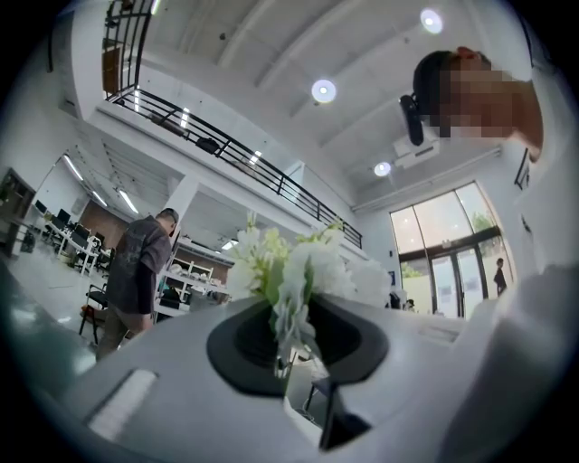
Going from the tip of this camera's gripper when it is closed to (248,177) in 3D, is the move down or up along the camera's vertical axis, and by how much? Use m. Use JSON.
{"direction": "up", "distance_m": 0.855}

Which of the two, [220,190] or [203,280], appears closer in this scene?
[203,280]

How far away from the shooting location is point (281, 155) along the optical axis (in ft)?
16.605

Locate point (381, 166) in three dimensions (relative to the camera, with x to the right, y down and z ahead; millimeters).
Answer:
(2850, -1930, 3680)

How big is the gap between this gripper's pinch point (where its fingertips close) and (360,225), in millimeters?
5960

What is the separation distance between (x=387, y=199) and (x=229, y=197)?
17.285ft

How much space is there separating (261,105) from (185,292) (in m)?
7.457

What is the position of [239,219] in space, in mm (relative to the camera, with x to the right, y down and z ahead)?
(-1181, -183, 2959)

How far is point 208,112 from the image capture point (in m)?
3.436

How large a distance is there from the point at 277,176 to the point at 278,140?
4.457 feet

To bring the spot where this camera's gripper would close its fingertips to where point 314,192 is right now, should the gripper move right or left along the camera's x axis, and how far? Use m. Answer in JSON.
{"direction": "right", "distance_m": 0.674}

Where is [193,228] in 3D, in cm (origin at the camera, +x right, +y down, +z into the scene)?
(-301.5, 3.1, 365.1)

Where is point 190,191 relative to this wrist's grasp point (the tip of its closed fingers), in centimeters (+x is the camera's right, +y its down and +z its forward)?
(-132.0, -52.3, 139.4)

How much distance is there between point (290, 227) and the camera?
250.4 centimetres

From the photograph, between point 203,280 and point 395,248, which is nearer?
point 203,280

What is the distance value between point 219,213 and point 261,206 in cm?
128.9

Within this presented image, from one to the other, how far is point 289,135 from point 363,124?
2.406 m

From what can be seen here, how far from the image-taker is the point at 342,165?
4.933m

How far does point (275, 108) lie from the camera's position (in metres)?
3.640

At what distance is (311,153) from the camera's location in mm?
4289

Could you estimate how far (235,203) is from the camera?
195.2 cm

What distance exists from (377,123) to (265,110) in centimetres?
351.2

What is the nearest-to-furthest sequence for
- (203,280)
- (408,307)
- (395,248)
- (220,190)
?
1. (203,280)
2. (220,190)
3. (408,307)
4. (395,248)

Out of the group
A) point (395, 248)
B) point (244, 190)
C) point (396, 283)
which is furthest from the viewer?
point (395, 248)

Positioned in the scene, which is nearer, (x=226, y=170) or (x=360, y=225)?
(x=226, y=170)

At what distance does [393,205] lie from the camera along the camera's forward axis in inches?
182.30

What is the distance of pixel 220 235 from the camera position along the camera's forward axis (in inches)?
135.18
